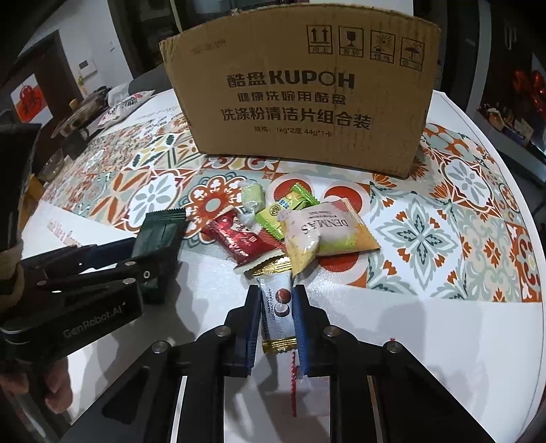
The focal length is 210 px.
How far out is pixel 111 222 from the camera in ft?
0.660

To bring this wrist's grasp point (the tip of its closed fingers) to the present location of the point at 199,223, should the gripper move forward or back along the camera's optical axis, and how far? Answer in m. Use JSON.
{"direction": "forward", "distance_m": 0.048}

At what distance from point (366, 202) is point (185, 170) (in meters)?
0.200

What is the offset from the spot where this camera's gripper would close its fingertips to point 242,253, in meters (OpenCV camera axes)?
(-0.023, -0.024, 0.005)

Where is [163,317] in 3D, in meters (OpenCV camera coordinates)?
(-0.084, 0.062, 0.133)

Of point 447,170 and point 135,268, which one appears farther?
point 447,170

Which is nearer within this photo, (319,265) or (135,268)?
(135,268)

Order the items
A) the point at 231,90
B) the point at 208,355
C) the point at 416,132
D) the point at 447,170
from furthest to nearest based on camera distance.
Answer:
the point at 447,170
the point at 231,90
the point at 416,132
the point at 208,355

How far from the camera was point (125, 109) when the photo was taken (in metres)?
0.481

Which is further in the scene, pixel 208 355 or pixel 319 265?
pixel 319 265

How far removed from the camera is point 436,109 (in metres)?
0.273

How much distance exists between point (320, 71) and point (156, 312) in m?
0.217

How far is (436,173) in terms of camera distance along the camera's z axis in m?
0.175

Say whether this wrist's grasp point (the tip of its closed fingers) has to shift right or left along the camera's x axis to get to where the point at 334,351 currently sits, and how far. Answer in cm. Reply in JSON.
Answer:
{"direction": "right", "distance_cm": 2.1}

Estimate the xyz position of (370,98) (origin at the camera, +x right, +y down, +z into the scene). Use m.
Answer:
(0.069, -0.100, 0.119)

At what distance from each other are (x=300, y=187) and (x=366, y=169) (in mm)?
77

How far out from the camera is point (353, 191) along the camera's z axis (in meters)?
0.173

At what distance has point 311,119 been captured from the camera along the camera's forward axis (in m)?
0.154

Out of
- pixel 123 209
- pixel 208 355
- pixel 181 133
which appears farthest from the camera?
pixel 181 133

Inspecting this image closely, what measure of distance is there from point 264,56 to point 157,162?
0.702 feet

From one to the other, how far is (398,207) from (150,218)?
0.729ft

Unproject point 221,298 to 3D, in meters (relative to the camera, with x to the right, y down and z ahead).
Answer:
(-0.037, 0.044, 0.137)

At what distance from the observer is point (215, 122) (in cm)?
18.1

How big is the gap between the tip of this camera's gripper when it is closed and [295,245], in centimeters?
3.2

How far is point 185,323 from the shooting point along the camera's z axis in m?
0.129

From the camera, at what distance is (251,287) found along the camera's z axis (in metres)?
0.116
